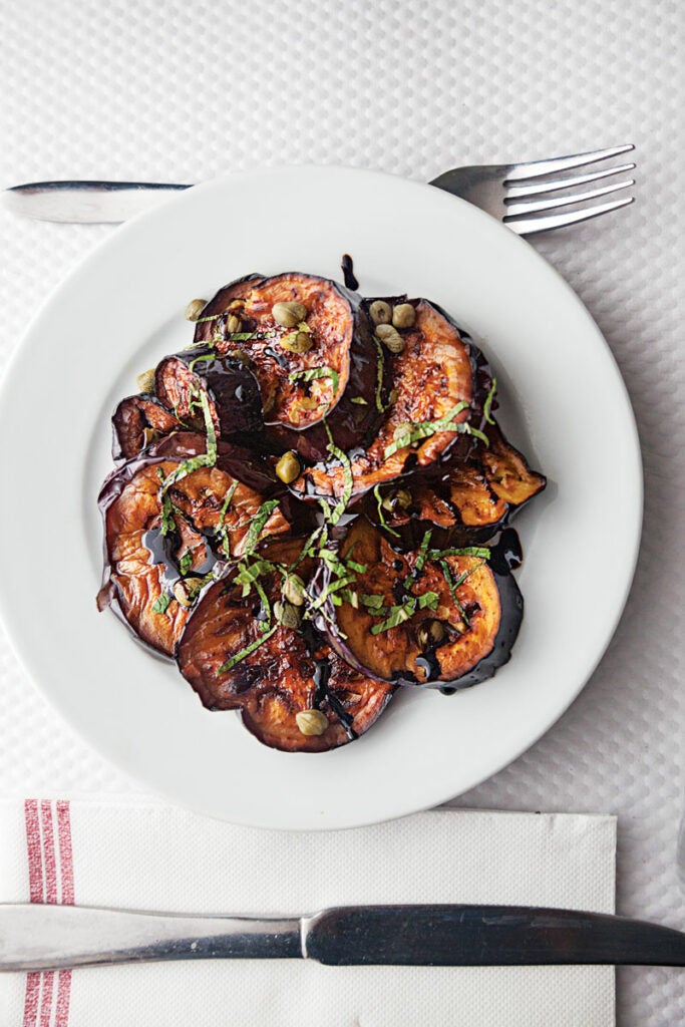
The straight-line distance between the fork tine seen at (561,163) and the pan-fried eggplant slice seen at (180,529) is seventeen centimetres.
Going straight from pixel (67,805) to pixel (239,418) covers fifteen centimetres.
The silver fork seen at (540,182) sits forty-six centimetres from the camera.
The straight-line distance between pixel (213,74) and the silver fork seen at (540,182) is twelve centimetres.
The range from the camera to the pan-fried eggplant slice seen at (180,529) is forty-four centimetres.
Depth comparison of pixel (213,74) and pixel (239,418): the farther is pixel (213,74).
